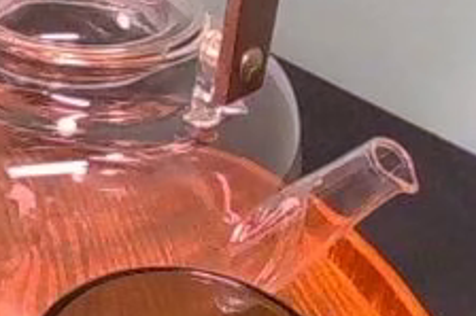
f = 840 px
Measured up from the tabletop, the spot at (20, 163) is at 0.067 m.
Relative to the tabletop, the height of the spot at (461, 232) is 0.000 m.
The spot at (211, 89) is 0.090 m above the tabletop.
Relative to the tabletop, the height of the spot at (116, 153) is 0.073 m.
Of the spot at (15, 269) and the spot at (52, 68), the spot at (52, 68) is higher.
